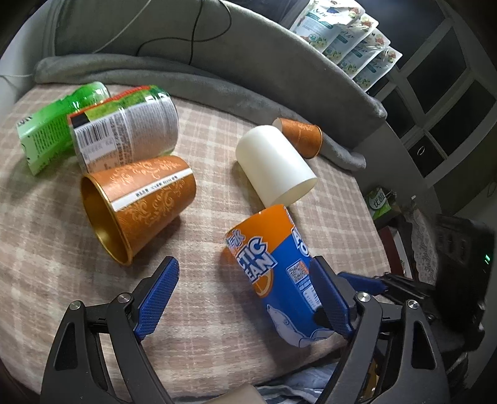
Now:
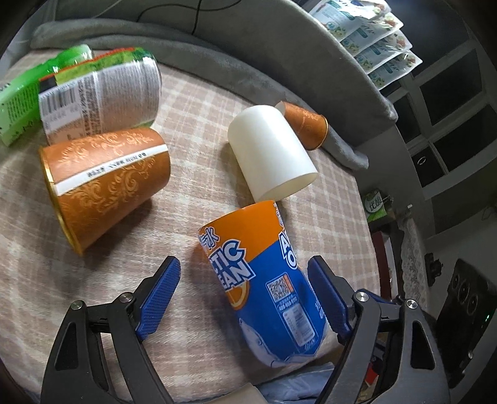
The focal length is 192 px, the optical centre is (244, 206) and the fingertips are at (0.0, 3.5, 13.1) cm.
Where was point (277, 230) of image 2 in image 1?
[289, 226]
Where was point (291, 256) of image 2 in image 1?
[303, 246]
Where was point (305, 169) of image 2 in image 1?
[306, 176]
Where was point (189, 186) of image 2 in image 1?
[209, 202]
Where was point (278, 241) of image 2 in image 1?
[291, 235]
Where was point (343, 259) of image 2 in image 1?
[352, 253]
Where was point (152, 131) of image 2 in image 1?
[177, 158]
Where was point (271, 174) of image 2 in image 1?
[276, 184]
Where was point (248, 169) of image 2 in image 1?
[256, 182]
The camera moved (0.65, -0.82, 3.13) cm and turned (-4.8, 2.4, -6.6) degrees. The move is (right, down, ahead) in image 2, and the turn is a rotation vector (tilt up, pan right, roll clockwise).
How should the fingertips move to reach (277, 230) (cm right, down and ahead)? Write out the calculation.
Same point in image 1: (289, 226)
Lens distortion: small
With the camera's turn undone = (289, 226) rotated by (4.8, -2.4, 6.6) degrees = (279, 214)
Disparity in y = 214 − 230 = -16 px
Pixels from centre = 214 − 206 = 8 px
Depth = (focal length × move down − pixels from centre × move ahead) / disparity = (192 × (-0.82) − 8 × 3.13) / (-16) = (-157.44 − 25.04) / (-16) = -182.48 / (-16) = 11.4 cm
Right of the camera = (x − centre x) × depth / focal length = (277 − 244) × 11.4 / 192 = 2.0 cm
Down from the camera = (y − centre y) × depth / focal length = (230 − 206) × 11.4 / 192 = 1.4 cm
Offset = (right, down, depth) − fingertips = (2.0, 1.4, 11.4) − (0.0, 3.5, 13.1) = (2.0, -2.1, -1.7) cm
Would closing now pinch that exact spot? no
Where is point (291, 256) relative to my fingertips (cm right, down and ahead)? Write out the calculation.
Same point in image 1: (303, 246)
Lens distortion: small
With the camera's turn undone = (303, 246) rotated by (4.8, -2.4, 6.6) degrees = (290, 235)
Disparity in y = 235 − 256 = -21 px
Pixels from centre = 235 − 206 = 29 px
Depth = (focal length × move down − pixels from centre × move ahead) / disparity = (192 × (-0.82) − 29 × 3.13) / (-21) = (-157.44 − 90.77) / (-21) = -248.21 / (-21) = 11.8 cm
Right of the camera ≈ 3.0 cm
Down from the camera ≈ 3.2 cm
Offset = (right, down, depth) − fingertips = (3.0, 3.2, 11.8) − (0.0, 3.5, 13.1) = (3.0, -0.3, -1.3) cm
Would closing now pinch that exact spot? maybe
